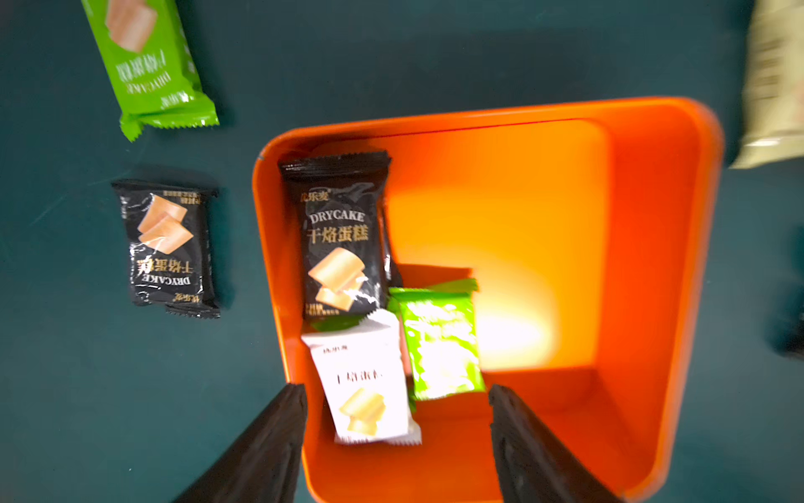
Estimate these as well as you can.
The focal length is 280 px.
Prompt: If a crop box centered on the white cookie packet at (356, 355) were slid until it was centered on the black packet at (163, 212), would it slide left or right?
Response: left

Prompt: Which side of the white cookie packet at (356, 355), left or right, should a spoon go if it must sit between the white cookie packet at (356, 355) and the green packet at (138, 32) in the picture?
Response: left

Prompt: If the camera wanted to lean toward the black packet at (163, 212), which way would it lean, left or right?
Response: left

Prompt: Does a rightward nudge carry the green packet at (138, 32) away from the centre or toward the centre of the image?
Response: toward the centre

